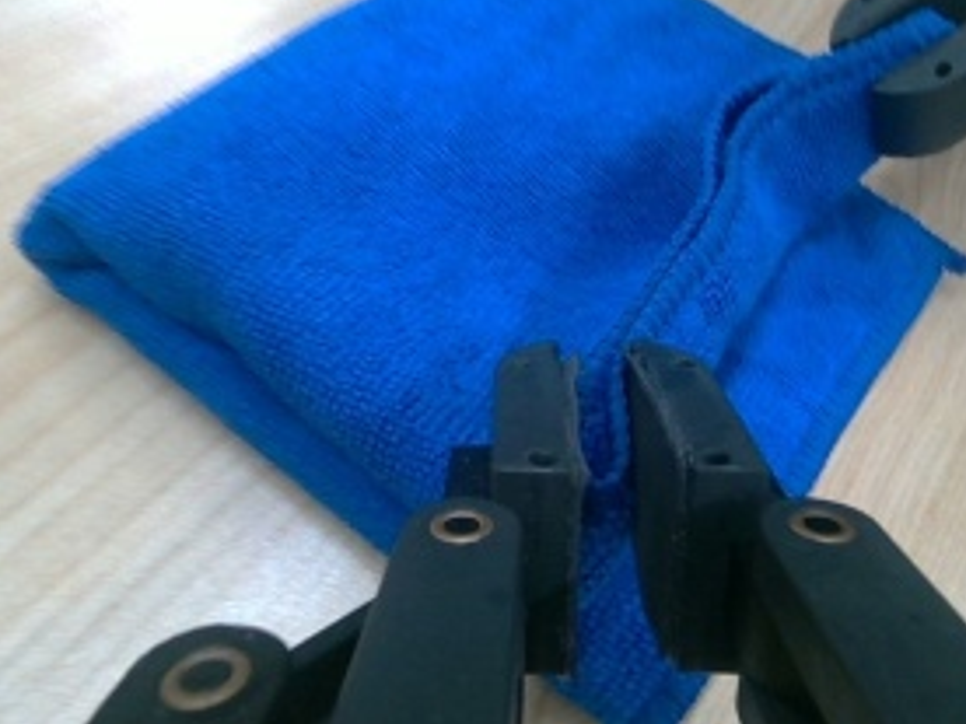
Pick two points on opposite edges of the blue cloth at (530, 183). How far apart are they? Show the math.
Real size ≈ 14.1 cm
Edge pixels: (323, 21), (841, 426)
Size in the image = √((841 - 323)² + (426 - 21)²) = 658 px
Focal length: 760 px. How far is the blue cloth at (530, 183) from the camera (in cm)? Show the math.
Distance = focal length × real size / size in the image = 760 × 14.1 / 658 = 16.3 cm
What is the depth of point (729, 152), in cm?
14.1
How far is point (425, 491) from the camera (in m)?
0.107
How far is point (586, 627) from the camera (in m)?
0.101
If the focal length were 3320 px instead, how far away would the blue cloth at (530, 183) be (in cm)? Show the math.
Distance = focal length × real size / size in the image = 3320 × 14.1 / 658 = 71.1 cm
